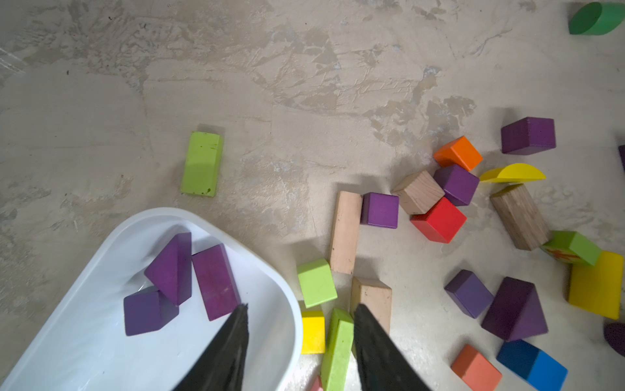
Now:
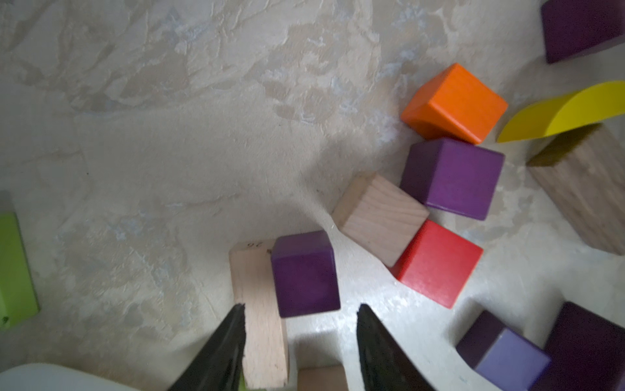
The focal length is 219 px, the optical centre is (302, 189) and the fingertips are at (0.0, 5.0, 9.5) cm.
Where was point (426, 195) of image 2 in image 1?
[444, 186]
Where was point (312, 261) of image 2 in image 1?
[388, 199]
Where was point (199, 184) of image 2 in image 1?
[326, 156]
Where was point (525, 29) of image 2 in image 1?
[493, 135]
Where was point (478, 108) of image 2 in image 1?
[470, 156]
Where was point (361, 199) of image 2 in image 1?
[416, 178]
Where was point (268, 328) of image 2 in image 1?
[349, 238]
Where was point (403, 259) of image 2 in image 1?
[430, 211]
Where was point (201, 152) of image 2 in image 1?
[332, 141]
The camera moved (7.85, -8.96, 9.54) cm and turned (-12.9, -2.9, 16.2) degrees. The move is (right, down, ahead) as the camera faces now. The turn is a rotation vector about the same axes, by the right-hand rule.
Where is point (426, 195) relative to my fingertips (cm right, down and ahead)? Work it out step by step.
Same point in image 1: (444, 186)
Lens distortion: small
Corrected for the turn = (444, 186) rotated by (12.9, 2.9, -16.2) degrees = (454, 90)
Disparity in y = 90 - 195 = -105 px
Pixels from centre = 90 - 189 = -99 px
Depth = (focal length * move down - pixels from centre * move ahead) / disparity = (219 * (-8.96) - (-99) * 9.54) / (-105) = (-1962.24 - (-944.46)) / (-105) = -1017.78 / (-105) = 9.7 cm
Right of the camera = (x - centre x) * depth / focal length = (426 - 302) * 9.7 / 219 = 5.5 cm
Down from the camera = (y - centre y) * depth / focal length = (195 - 189) * 9.7 / 219 = 0.3 cm
Offset = (right, down, depth) - fingertips = (5.5, 0.3, 9.7) - (0.0, 5.0, 9.5) = (5.5, -4.7, 0.2) cm
Between the fingers? no
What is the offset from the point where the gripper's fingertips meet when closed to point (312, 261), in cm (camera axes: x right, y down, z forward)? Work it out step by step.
Same point in image 1: (388, 199)
Lens distortion: small
Corrected for the turn = (388, 199) rotated by (12.9, 2.9, -16.2) degrees = (396, 122)
Disparity in y = 122 - 261 = -139 px
Pixels from centre = 122 - 189 = -67 px
Depth = (focal length * move down - pixels from centre * move ahead) / disparity = (219 * (-8.96) - (-67) * 9.54) / (-139) = (-1962.24 - (-639.18)) / (-139) = -1323.06 / (-139) = 9.5 cm
Right of the camera ~ 0.4 cm
Down from the camera ~ 2.9 cm
Offset = (right, down, depth) - fingertips = (0.4, 2.9, 9.5) - (0.0, 5.0, 9.5) = (0.4, -2.1, 0.0) cm
Between the fingers? no
